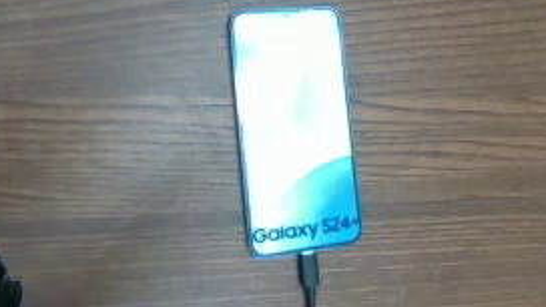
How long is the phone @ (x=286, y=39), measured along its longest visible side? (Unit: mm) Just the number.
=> 158
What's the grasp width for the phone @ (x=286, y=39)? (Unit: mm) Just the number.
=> 72
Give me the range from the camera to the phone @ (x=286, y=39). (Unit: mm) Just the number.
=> 433
